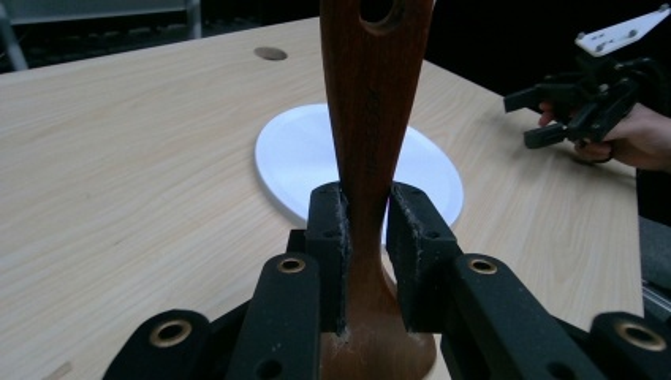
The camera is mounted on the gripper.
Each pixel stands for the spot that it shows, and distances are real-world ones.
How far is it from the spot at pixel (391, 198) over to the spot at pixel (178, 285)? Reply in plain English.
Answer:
The segment joining the spot at pixel (391, 198) and the spot at pixel (178, 285) has a length of 0.177m.
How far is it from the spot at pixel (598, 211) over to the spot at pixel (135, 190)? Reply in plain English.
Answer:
The segment joining the spot at pixel (598, 211) and the spot at pixel (135, 190) has a length of 0.481m.
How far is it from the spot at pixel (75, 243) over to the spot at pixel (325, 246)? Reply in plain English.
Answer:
The segment joining the spot at pixel (75, 243) and the spot at pixel (325, 246) has a length of 0.227m.
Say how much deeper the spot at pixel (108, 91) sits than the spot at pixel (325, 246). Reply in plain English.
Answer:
The spot at pixel (108, 91) is farther from the camera than the spot at pixel (325, 246) by 0.280m.
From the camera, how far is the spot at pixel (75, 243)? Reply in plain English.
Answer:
From the lens, the spot at pixel (75, 243) is about 0.224m away.
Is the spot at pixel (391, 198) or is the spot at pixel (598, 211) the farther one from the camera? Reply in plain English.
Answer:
From the camera's viewpoint, the farther of the spot at pixel (391, 198) and the spot at pixel (598, 211) is the spot at pixel (598, 211).
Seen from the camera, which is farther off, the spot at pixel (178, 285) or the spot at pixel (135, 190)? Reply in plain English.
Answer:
Looking at the spot at pixel (178, 285) and the spot at pixel (135, 190), the one further back is the spot at pixel (135, 190).
